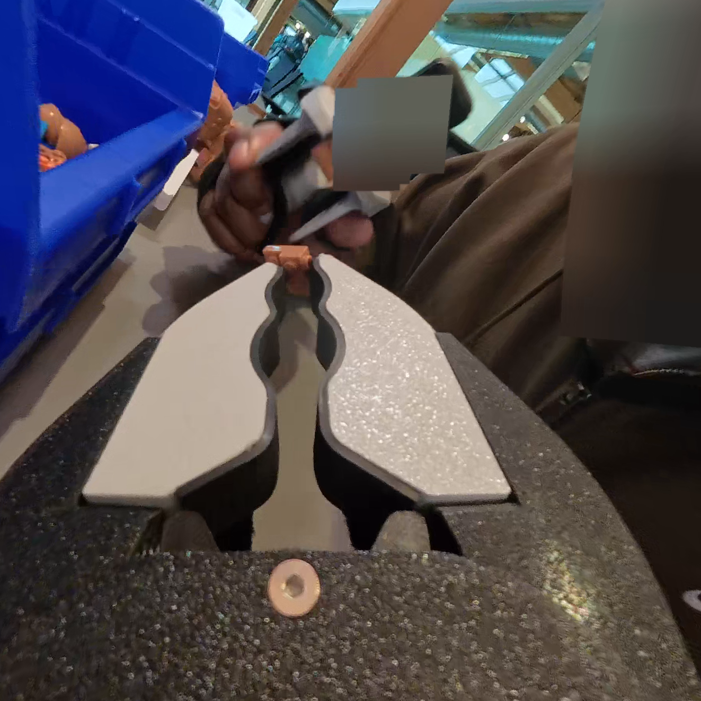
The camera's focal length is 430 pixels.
1. Would you say the spot at x=495, y=466 is behind the spot at x=141, y=264, depth-wise, from the camera's view? (Y/N)
N
2. The spot at x=450, y=46 farther than the spot at x=295, y=159 by?
172.9 inches
3. Estimate depth: the spot at x=338, y=235.
10.0 inches
4. If I'm looking through this camera, how far away is the spot at x=361, y=406?
3.2 inches
5. Looking at this photo, what's the depth of the spot at x=281, y=276?
4.5 inches
6. distance from the spot at x=141, y=264 to the spot at x=450, y=46?
224.1 inches
7. dist the spot at x=295, y=159 to the spot at x=338, y=235?
2.0 inches
8. Distance of the spot at x=361, y=406 relative to the spot at x=281, y=276?
2.0 inches
